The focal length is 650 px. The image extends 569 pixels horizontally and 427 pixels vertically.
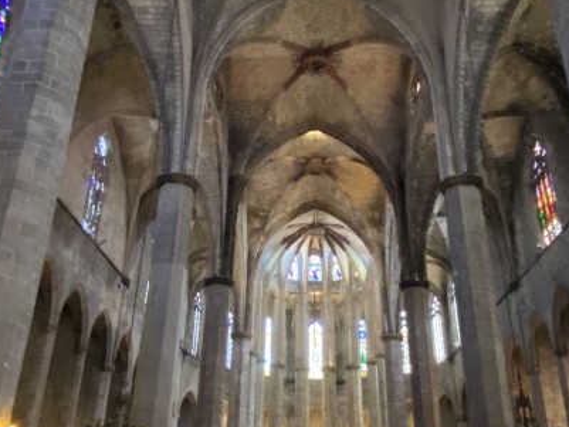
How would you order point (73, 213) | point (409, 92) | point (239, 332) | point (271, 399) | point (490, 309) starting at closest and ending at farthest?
1. point (490, 309)
2. point (73, 213)
3. point (409, 92)
4. point (239, 332)
5. point (271, 399)

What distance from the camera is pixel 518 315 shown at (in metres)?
24.9

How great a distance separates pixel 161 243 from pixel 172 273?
96 cm

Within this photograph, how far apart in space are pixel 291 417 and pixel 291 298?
7.90 m

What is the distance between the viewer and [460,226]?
17.3m

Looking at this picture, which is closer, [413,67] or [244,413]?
[413,67]

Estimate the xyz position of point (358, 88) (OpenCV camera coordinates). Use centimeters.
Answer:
(304, -514, 2643)

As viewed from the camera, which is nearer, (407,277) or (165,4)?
(165,4)

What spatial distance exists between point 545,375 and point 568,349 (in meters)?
2.36

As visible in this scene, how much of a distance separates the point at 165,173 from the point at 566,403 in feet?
46.8

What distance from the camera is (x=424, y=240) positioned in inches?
1055

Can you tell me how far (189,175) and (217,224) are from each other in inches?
313

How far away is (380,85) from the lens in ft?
86.2

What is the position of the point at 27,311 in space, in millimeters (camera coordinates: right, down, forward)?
(-3338, 1263, 8687)

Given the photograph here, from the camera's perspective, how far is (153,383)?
53.2ft

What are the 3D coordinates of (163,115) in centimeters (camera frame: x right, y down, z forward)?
(-353, -289, 1915)

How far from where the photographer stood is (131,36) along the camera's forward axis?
19.0 m

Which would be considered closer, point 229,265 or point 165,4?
point 165,4

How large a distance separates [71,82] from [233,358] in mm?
23731

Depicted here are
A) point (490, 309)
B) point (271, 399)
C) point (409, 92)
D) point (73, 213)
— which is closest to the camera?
point (490, 309)

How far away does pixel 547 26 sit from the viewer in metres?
19.7

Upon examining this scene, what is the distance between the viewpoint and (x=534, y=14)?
1955 centimetres

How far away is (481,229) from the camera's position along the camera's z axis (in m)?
17.2
